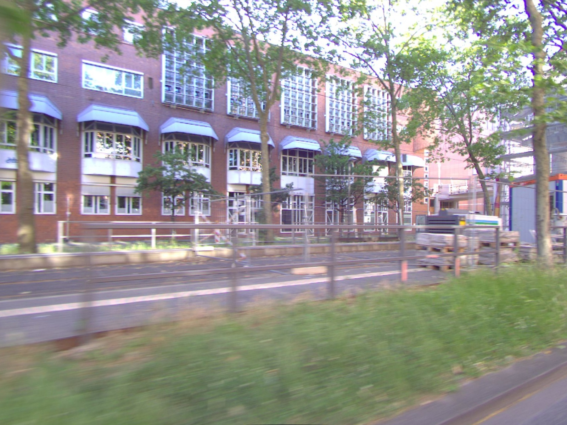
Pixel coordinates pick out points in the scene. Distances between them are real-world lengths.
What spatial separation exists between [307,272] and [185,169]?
23401mm

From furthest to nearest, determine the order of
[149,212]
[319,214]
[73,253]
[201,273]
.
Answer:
[319,214] > [149,212] > [73,253] > [201,273]

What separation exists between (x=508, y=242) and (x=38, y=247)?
49.0 ft

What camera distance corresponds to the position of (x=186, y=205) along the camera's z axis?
94.7 ft

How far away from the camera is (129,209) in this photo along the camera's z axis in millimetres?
26550

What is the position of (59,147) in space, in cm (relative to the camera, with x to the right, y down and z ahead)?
(-1542, -432, 2429)

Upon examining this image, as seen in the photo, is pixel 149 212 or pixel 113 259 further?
pixel 149 212

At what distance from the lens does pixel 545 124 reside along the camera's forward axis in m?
7.31

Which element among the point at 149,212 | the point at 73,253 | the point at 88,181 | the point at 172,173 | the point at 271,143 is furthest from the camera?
the point at 271,143

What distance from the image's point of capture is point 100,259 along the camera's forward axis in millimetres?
10745

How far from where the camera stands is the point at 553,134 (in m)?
29.5

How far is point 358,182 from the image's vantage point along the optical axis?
33925 millimetres

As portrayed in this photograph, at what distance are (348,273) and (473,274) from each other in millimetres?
2226

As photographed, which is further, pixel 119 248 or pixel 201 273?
pixel 119 248

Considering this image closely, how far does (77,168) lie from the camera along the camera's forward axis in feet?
81.4

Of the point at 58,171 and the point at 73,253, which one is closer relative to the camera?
the point at 73,253

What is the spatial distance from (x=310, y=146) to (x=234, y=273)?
25.9 meters

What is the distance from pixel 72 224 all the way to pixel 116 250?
16.6 meters

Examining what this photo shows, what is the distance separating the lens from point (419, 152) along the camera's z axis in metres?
44.9

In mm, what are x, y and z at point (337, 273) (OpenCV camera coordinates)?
(1019, 1123, 6624)

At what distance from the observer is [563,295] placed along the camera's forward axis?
485 centimetres

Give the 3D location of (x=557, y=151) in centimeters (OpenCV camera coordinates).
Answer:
(2519, -537, 3168)

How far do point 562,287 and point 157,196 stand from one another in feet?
86.9
